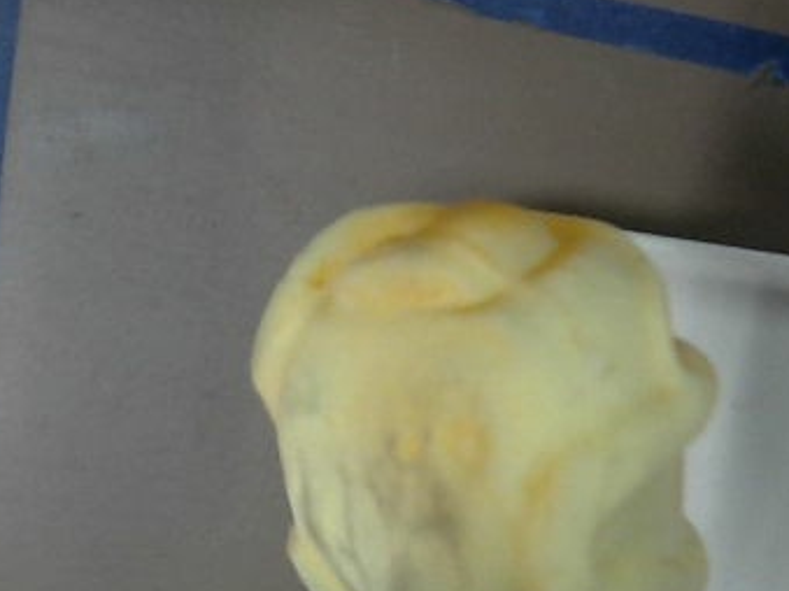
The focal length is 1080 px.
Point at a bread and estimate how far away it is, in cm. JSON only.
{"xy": [468, 464], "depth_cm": 14.4}
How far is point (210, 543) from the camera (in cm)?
28.6
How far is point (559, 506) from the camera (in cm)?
14.4
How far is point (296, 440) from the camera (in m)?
0.158
